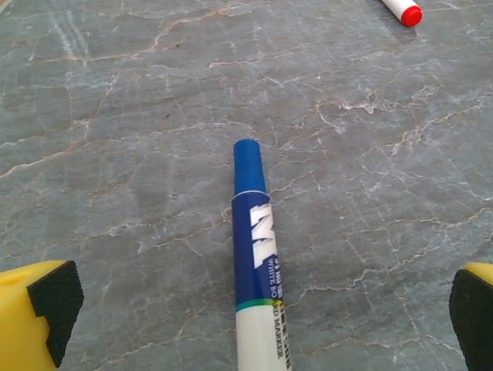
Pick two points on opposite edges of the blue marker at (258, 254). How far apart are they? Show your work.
Physical size ~ 1.8 cm
Opposite edges: (233, 256), (277, 254)
Apparent size = sqrt((277 - 233)**2 + (256 - 254)**2) = 44 px
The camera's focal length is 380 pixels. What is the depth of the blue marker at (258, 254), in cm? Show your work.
Distance from the camera = focal length * physical size / apparent size = 380 * 1.8 / 44 = 15.5 cm
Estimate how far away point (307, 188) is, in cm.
19.8
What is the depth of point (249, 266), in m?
0.15
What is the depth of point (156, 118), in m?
0.23
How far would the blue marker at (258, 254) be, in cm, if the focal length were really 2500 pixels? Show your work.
Distance from the camera = focal length * physical size / apparent size = 2500 * 1.8 / 44 = 102.3 cm
